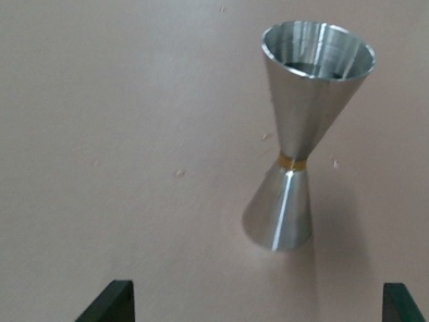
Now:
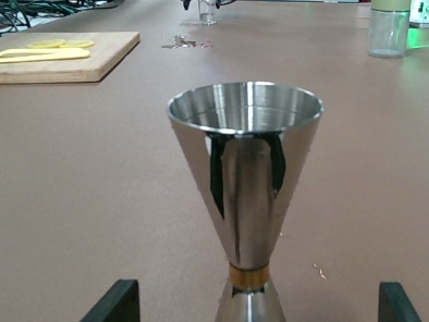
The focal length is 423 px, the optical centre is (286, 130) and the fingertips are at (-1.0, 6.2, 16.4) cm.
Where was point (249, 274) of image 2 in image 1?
[293, 162]
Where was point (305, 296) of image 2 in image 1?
[320, 178]
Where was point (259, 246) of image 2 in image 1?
[305, 146]
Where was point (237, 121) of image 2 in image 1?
[308, 53]
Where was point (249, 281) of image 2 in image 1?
[292, 166]
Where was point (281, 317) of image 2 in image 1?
[307, 193]
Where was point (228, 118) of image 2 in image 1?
[301, 48]
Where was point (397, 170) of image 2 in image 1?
[414, 86]
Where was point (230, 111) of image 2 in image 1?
[304, 43]
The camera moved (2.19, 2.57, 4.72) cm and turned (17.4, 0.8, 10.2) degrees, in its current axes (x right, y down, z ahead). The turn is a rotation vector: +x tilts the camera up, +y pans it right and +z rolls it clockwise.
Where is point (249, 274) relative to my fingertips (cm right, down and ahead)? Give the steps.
Same point in image 1: (293, 162)
Lens distortion: small
With the camera's turn undone = (293, 162) rotated by (-17.4, -0.8, -10.2) degrees = (305, 296)
Disparity in x = 305 - 249 = 56 px
Pixels from centre = 305 - 286 = 19 px
Depth = (focal length * move right - pixels from centre * move ahead) / disparity = (423 * 2.19 - 19 * 4.72) / 56 = (926.37 - 89.68) / 56 = 836.69 / 56 = 14.9 cm
Right of the camera = (x - centre x) * depth / focal length = (249 - 286) * 14.9 / 423 = -1.3 cm
Down from the camera = (y - centre y) * depth / focal length = (274 - 130) * 14.9 / 423 = 5.1 cm
From the fingertips = (right, down, depth) - fingertips = (-1.3, 5.1, 14.9) - (-1.0, 6.2, 16.4) = (-0.3, -1.1, -1.5) cm
Is that point where the fingertips would close? maybe
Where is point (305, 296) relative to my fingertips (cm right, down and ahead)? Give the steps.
Same point in image 1: (320, 178)
Lens distortion: small
With the camera's turn undone = (320, 178) rotated by (-17.4, -0.8, -10.2) degrees = (337, 309)
Disparity in x = 337 - 305 = 32 px
Pixels from centre = 337 - 286 = 51 px
Depth = (focal length * move right - pixels from centre * move ahead) / disparity = (423 * 2.19 - 51 * 4.72) / 32 = (926.37 - 240.72) / 32 = 685.65 / 32 = 21.4 cm
Right of the camera = (x - centre x) * depth / focal length = (305 - 286) * 21.4 / 423 = 1.0 cm
Down from the camera = (y - centre y) * depth / focal length = (296 - 130) * 21.4 / 423 = 8.4 cm
From the fingertips = (right, down, depth) - fingertips = (1.0, 8.4, 21.4) - (-1.0, 6.2, 16.4) = (2.0, 2.2, 5.0) cm
Is that point where the fingertips would close? no
